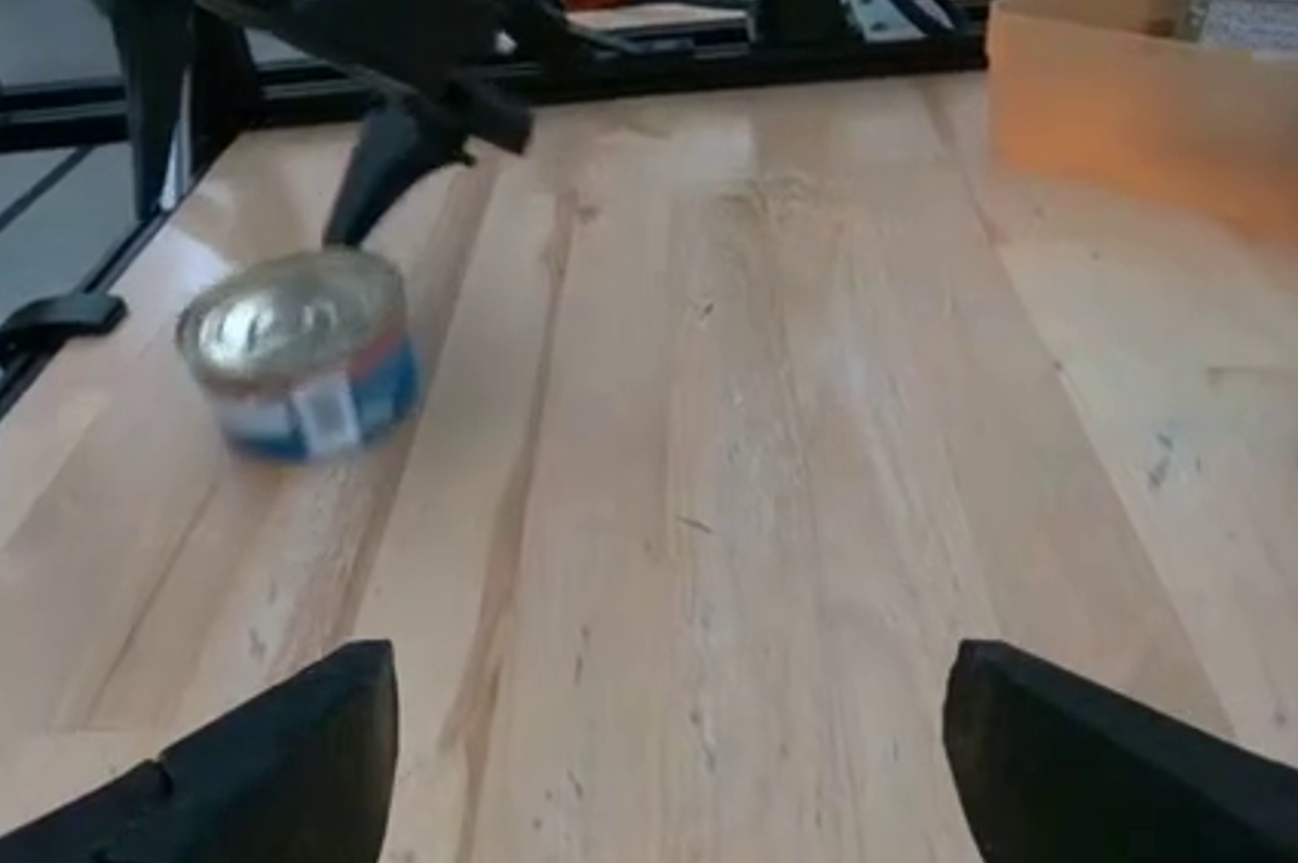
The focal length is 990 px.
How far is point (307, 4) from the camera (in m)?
0.31
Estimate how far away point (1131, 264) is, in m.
0.40
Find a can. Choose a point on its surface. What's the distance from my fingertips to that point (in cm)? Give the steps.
Where the fingertips would meet: pixel (667, 675), depth ≈ 10.9 cm
Can: pixel (298, 350), depth ≈ 35.1 cm
Ahead = object depth − fingertip depth = 35.1 − 10.9 = 24.2 cm
Right of the fingertips ≈ -10.7 cm
Down from the fingertips ≈ -7.4 cm
Total distance = √(ahead² + right² + down²) = √(24.2² + (-10.7)² + (-7.4)²) = 27.5 cm
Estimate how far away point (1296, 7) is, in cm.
44.5
